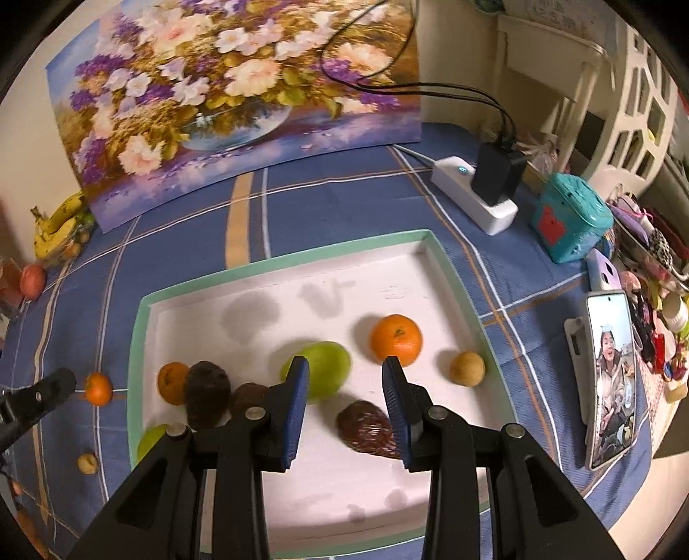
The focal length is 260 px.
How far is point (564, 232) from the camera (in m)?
0.208
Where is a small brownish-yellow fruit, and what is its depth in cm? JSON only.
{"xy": [467, 368], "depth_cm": 16.8}
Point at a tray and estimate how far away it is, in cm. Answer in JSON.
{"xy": [340, 500], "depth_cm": 14.5}
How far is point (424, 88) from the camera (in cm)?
35.3
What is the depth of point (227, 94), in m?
0.253
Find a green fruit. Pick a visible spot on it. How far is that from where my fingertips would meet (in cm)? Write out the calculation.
Where the fingertips would meet: at (345, 368), depth ≈ 12.9 cm
Green fruit: at (328, 360), depth ≈ 16.6 cm
Ahead = object depth - fingertip depth = 16.6 - 12.9 = 3.7 cm
Right of the fingertips ≈ -1.1 cm
Down from the fingertips ≈ 0.5 cm
Distance = sqrt(ahead^2 + right^2 + down^2) = sqrt(3.7^2 + (-1.1)^2 + 0.5^2) = 3.9 cm
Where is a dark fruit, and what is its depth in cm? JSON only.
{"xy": [364, 428], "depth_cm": 14.8}
